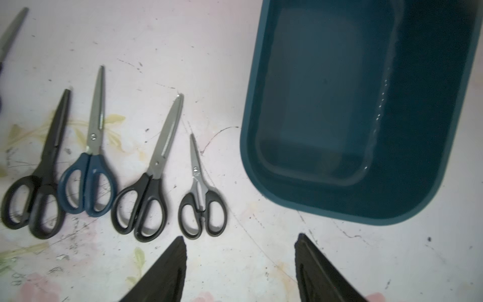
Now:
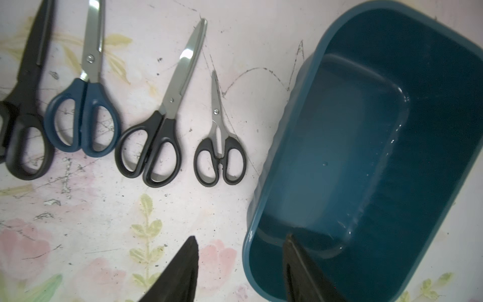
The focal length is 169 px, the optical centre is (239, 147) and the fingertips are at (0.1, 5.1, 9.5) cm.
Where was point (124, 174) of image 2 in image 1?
[118, 231]
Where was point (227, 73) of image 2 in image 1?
[204, 134]
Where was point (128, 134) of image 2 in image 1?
[123, 194]
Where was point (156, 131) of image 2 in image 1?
[145, 190]
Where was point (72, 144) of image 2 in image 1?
[78, 206]
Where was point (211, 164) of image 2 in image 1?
[194, 217]
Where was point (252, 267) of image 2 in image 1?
out of view
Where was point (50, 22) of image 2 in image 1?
[66, 112]
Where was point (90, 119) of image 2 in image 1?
[92, 185]
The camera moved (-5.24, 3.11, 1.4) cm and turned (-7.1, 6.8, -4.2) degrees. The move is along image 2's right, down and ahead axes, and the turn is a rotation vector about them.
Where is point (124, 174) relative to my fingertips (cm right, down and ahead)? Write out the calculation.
Match in image 1: (118, 231)
Lens distortion: small
Without the rotation = (118, 231) rotated by (7.1, -6.8, 4.2) degrees = (87, 203)
Parallax in x = 87 - 124 = -37 px
Pixels from centre = 87 - 239 = -152 px
Depth = (focal length × move right - pixels from centre × move ahead) / parallax = (169 × (-5.24) - (-152) × 1.4) / (-37) = (-885.56 - (-212.8)) / (-37) = -672.76 / (-37) = 18.2 cm
Right of the camera ≈ -12.4 cm
Down from the camera ≈ 2.7 cm
Offset = (right, down, depth) - fingertips = (-12.4, 2.7, 18.2) - (0.1, 5.1, 9.5) = (-12.5, -2.4, 8.7) cm
Between the fingers? no
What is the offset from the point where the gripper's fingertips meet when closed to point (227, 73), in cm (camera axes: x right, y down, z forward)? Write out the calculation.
Match in image 1: (204, 134)
Lens distortion: small
Without the rotation = (204, 134) rotated by (7.1, -6.8, 4.2) degrees = (183, 108)
Parallax in x = 183 - 227 = -44 px
Pixels from centre = 183 - 239 = -56 px
Depth = (focal length × move right - pixels from centre × move ahead) / parallax = (169 × (-5.24) - (-56) × 1.4) / (-44) = (-885.56 - (-78.4)) / (-44) = -807.16 / (-44) = 18.3 cm
Right of the camera ≈ -1.2 cm
Down from the camera ≈ -7.5 cm
Offset = (right, down, depth) - fingertips = (-1.2, -7.5, 18.3) - (0.1, 5.1, 9.5) = (-1.3, -12.6, 8.8) cm
Between the fingers? no
